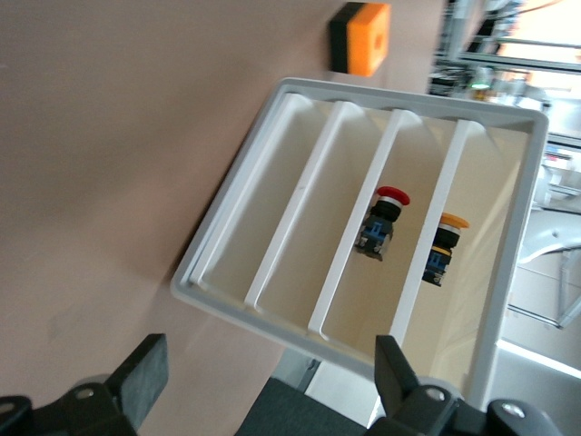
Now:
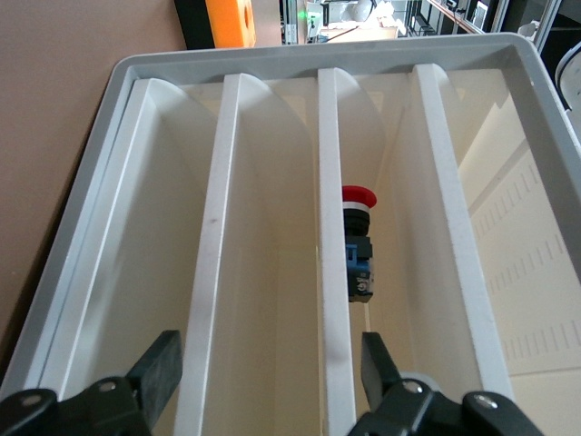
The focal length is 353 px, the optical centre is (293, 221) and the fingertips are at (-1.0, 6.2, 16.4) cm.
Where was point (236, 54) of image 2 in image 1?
[347, 89]
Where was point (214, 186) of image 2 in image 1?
[308, 169]
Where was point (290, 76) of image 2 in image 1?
[378, 108]
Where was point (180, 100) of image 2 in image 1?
[308, 107]
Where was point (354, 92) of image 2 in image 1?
[417, 126]
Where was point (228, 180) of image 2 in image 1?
[317, 167]
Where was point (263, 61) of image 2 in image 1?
[362, 97]
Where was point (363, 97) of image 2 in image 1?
[425, 130]
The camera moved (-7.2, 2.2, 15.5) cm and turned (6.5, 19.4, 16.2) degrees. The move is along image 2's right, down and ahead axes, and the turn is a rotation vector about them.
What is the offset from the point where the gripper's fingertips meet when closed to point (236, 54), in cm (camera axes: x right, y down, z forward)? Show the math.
Match in image 1: (347, 89)
Lens distortion: small
Without the rotation = (347, 89) rotated by (-6.5, -19.4, -16.2) degrees = (195, 138)
Parallax in y = 138 − 54 = 84 px
Pixels from centre = 138 − 221 = -83 px
Depth = (focal length × move down − pixels from centre × move ahead) ÷ parallax = (353 × 2.2 − (-83) × 15.5) ÷ 84 = (776.6 − (-1286.5)) ÷ 84 = 2063.1 ÷ 84 = 24.6 cm
Right of the camera = (x − centre x) × depth ÷ focal length = (236 − 293) × 24.6 ÷ 353 = -4.0 cm
Down from the camera = (y − centre y) × depth ÷ focal length = (54 − 221) × 24.6 ÷ 353 = -11.6 cm
From the fingertips = (right, down, depth) − fingertips = (-4.0, -11.6, 24.6) − (-1.0, 6.2, 16.4) = (-3.0, -17.8, 8.2) cm
Would the fingertips close on that exact spot? no
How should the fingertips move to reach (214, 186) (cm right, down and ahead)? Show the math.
Match in image 1: (308, 169)
Lens distortion: small
Without the rotation = (308, 169) rotated by (-6.5, -19.4, -16.2) degrees = (177, 223)
Parallax in x = 177 − 214 = -37 px
Pixels from centre = 177 − 293 = -116 px
Depth = (focal length × move right − pixels from centre × move ahead) ÷ parallax = (353 × (-7.2) − (-116) × 15.5) ÷ (-37) = (-2541.6 − (-1798)) ÷ (-37) = -743.6 ÷ (-37) = 20.1 cm
Right of the camera = (x − centre x) × depth ÷ focal length = (214 − 293) × 20.1 ÷ 353 = -4.5 cm
Down from the camera = (y − centre y) × depth ÷ focal length = (186 − 221) × 20.1 ÷ 353 = -2.0 cm
From the fingertips = (right, down, depth) − fingertips = (-4.5, -2.0, 20.1) − (-1.0, 6.2, 16.4) = (-3.5, -8.2, 3.7) cm
Would the fingertips close on that exact spot? no
